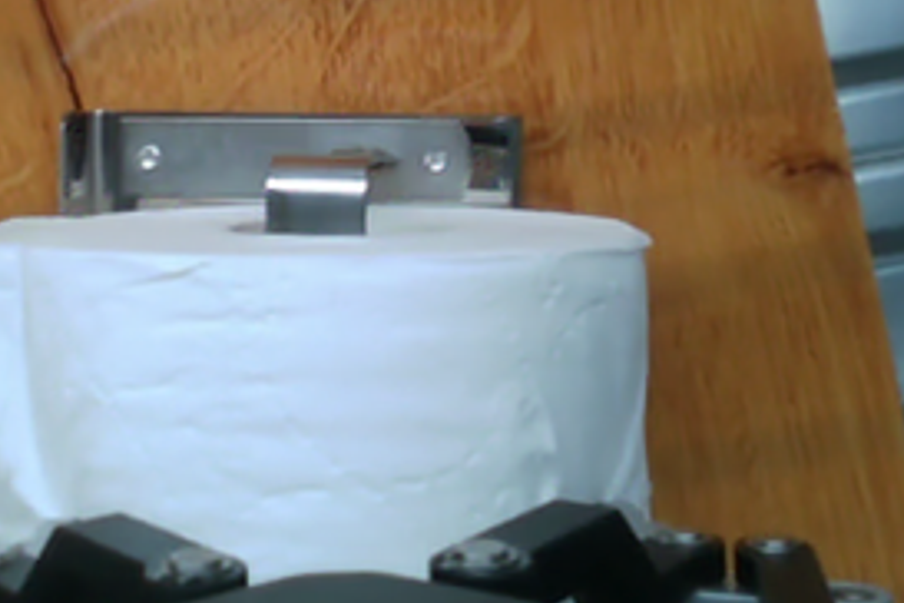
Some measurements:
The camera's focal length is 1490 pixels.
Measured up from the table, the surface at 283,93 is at 0.0 centimetres.
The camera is 33.9 centimetres above the table.
